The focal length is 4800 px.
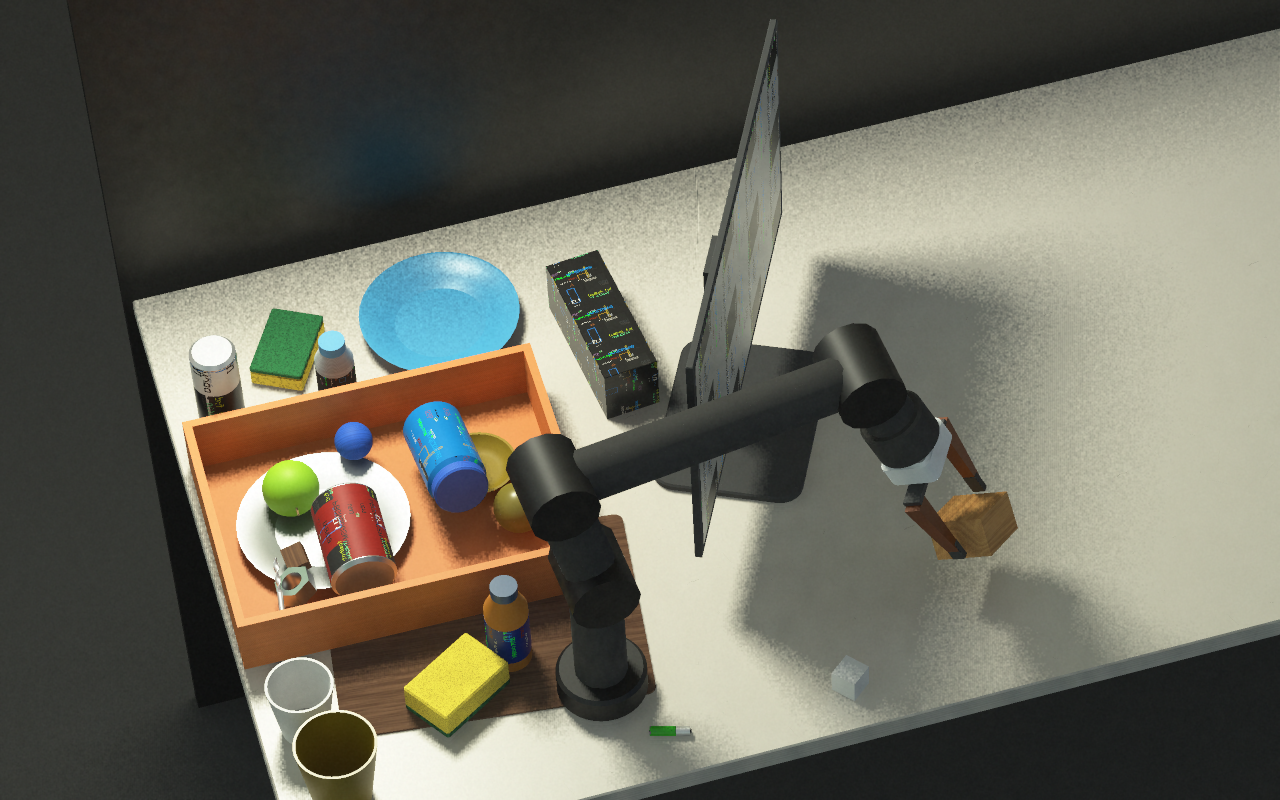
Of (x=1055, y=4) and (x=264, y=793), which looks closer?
(x=1055, y=4)

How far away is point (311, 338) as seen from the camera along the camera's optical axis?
17.982 feet

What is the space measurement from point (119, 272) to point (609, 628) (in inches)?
32.69

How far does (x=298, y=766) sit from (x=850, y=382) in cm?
70.4

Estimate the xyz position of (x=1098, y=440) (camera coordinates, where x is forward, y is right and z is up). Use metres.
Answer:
(5.372, 0.513, -0.045)

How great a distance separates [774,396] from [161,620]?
153.8 cm

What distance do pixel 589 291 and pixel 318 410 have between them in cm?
34.0

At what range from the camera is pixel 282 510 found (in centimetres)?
530.4

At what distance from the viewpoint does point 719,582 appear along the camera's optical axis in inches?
207.25

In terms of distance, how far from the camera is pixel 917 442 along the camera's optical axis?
5.047 meters

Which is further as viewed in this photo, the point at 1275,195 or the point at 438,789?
the point at 1275,195

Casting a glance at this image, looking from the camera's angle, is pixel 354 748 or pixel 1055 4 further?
pixel 1055 4

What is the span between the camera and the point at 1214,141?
565.9cm

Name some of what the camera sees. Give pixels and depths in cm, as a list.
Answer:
- plate (438, 310): 553.1 cm
- nut (302, 588): 521.8 cm

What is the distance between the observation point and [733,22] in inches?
216.53

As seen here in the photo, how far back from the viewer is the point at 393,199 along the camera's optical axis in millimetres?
5560

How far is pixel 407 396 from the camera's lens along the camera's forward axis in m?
5.394

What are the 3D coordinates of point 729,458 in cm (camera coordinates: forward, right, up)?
(536.4, 10.0, -6.5)
